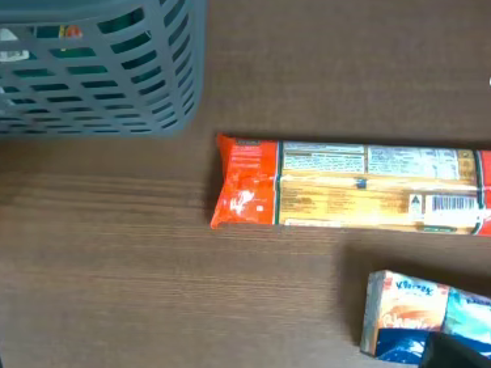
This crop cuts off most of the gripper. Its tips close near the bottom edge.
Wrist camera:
Input: In order to align with the red-orange packet at (372, 189), should the arm translate left or right?
Output: Right.
Input: Estimate the camera's range to the red-orange packet at (372, 189). Roughly is fine. Don't use digits.
Output: Thirty-nine centimetres.
